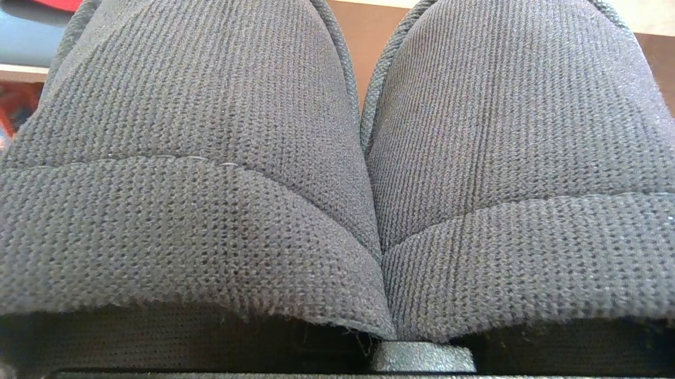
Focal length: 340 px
<question>Calculate the distance from the spot at pixel (47, 32) to the spot at pixel (44, 37). (in m)</question>
<answer>Close to 0.013 meters.</answer>
<question>Camera-to-spot at pixel (16, 42) range? (in m)</question>
<answer>0.605 meters.</answer>
<question>How far off is the spot at pixel (44, 37) from whoever took this picture? (in m)</question>
<answer>It's 0.605 meters away.</answer>
